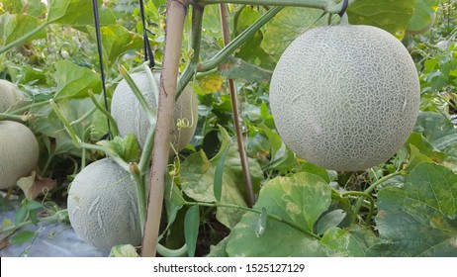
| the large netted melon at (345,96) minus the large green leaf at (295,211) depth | -0.119 meters |
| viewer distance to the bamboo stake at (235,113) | 0.956 meters |
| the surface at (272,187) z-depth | 0.853 meters |
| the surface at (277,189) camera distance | 0.852 meters |
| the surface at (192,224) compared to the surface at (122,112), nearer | the surface at (192,224) |
